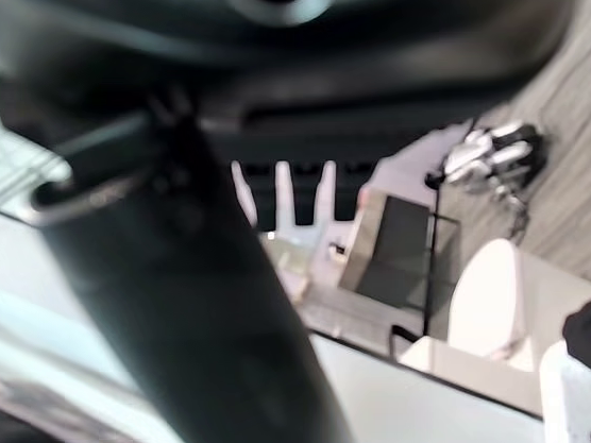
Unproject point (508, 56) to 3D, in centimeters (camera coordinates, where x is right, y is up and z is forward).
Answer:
(3.6, 2.8, 5.4)

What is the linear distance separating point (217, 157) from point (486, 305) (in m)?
0.926

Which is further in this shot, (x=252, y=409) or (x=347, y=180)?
(x=347, y=180)

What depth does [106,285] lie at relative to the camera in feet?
0.198

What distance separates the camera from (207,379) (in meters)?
0.069

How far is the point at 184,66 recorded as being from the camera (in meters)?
0.053

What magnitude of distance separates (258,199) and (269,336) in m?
0.090

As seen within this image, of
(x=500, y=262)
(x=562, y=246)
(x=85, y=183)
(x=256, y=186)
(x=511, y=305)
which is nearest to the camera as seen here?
(x=85, y=183)

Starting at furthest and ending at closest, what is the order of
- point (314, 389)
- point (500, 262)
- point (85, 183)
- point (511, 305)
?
point (500, 262) → point (511, 305) → point (314, 389) → point (85, 183)

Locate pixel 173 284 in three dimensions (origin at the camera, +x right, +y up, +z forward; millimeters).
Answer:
(-24, -12, 63)

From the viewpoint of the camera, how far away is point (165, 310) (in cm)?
6.3

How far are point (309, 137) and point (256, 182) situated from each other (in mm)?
72

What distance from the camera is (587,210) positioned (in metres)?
1.058

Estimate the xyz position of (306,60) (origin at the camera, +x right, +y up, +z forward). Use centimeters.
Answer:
(0.2, 2.6, 5.3)

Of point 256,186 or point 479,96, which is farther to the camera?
point 256,186

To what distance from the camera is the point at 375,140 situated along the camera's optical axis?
0.228ft

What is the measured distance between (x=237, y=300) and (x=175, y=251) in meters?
0.017

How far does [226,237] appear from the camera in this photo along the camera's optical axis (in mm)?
66

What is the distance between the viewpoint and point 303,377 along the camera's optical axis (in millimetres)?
79

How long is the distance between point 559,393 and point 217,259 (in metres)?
0.442

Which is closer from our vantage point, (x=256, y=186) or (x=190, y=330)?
(x=190, y=330)

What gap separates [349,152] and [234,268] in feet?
0.125

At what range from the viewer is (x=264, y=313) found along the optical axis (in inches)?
2.83
